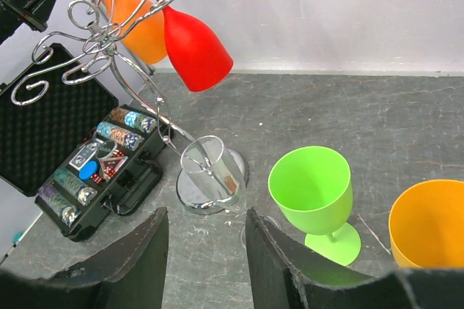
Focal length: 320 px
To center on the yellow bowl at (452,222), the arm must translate right.
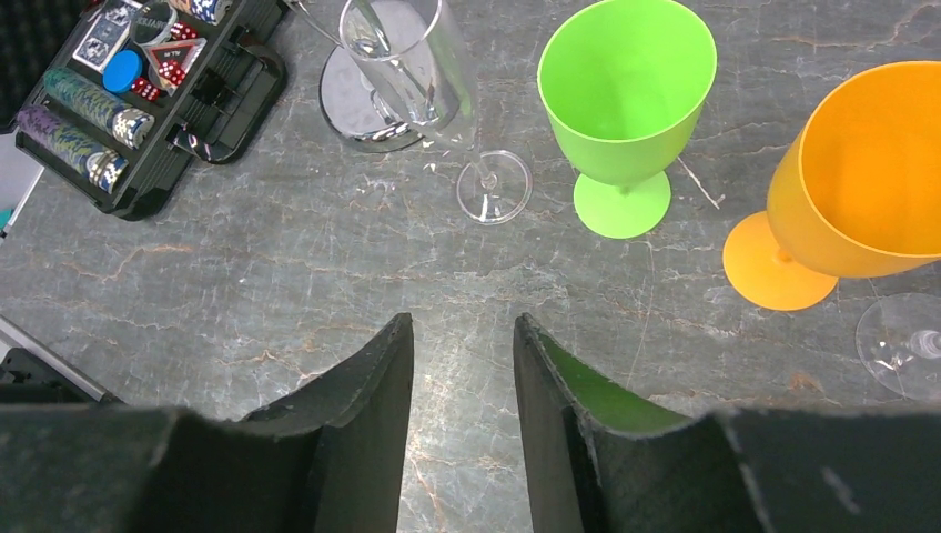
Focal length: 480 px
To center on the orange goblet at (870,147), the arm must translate right.
